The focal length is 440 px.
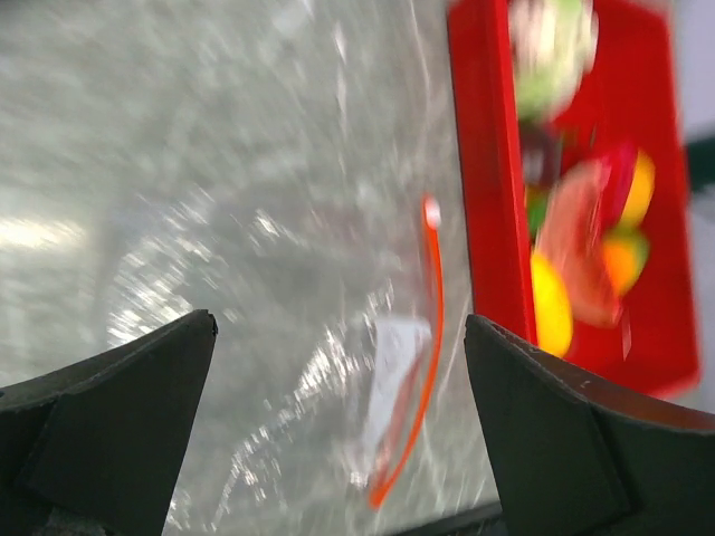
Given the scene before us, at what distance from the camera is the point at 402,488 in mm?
379

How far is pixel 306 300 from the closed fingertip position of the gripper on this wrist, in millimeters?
196

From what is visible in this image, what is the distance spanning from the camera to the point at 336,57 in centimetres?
36.6

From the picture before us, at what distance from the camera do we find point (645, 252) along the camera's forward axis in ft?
1.588

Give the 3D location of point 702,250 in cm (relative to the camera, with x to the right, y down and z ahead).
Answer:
(54.9, -3.2, 68.5)

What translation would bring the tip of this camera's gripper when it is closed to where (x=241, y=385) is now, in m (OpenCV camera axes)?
(-0.076, 0.065, 0.165)

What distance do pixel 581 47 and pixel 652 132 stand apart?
0.615ft

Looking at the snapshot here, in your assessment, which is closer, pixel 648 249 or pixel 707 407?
pixel 648 249

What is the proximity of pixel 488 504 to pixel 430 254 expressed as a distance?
10.01 inches

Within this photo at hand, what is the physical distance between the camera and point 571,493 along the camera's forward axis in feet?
0.250

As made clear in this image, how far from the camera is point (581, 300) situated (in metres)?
0.434

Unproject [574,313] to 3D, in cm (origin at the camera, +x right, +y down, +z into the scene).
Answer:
(22.1, 4.3, 44.0)

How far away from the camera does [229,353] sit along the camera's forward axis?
0.311 metres

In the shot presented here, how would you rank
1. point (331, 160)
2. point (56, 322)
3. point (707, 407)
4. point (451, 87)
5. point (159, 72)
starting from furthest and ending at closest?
point (707, 407) → point (451, 87) → point (331, 160) → point (159, 72) → point (56, 322)

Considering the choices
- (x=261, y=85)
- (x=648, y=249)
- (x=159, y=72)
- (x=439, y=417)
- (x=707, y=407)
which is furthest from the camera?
(x=707, y=407)

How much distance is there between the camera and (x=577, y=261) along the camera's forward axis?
1.426 feet

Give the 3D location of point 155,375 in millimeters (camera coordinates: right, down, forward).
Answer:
(-49, 26, 108)

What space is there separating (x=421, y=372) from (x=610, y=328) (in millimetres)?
296

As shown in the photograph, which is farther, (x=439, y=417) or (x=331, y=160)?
(x=439, y=417)

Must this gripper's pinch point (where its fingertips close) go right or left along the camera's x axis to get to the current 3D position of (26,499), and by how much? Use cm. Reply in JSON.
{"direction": "left", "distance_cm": 4.6}

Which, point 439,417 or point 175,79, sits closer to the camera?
point 175,79

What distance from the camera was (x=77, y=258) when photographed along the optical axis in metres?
0.268

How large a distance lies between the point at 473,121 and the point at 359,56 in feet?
0.390

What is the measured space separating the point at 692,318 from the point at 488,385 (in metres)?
0.505

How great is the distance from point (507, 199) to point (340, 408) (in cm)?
21.8

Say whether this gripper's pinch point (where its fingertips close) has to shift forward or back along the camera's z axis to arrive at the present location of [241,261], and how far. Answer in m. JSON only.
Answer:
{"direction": "forward", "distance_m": 0.169}

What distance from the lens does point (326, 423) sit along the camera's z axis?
34.6cm
